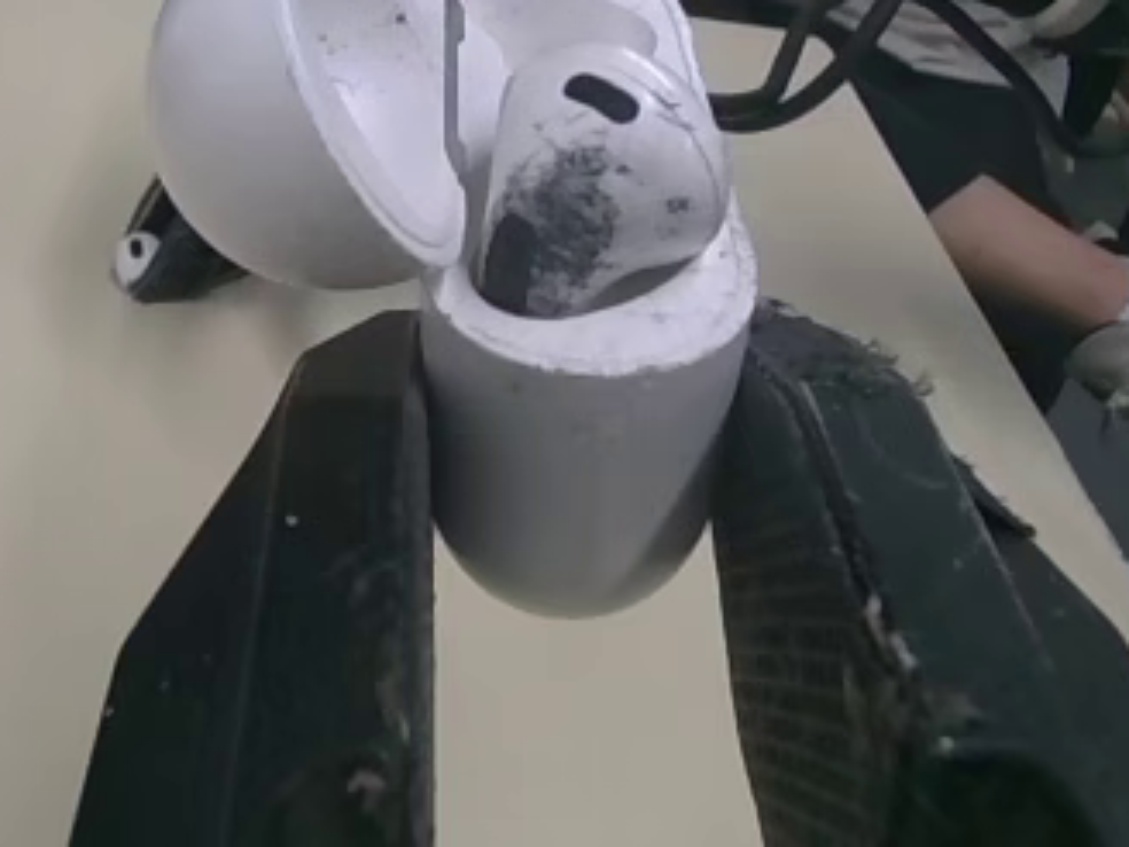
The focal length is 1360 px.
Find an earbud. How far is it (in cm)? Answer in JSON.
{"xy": [607, 170], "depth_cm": 7.7}
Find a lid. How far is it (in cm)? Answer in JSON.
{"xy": [301, 67], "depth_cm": 7.3}
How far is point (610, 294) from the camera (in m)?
0.078
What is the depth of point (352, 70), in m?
0.081
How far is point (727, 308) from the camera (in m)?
0.078
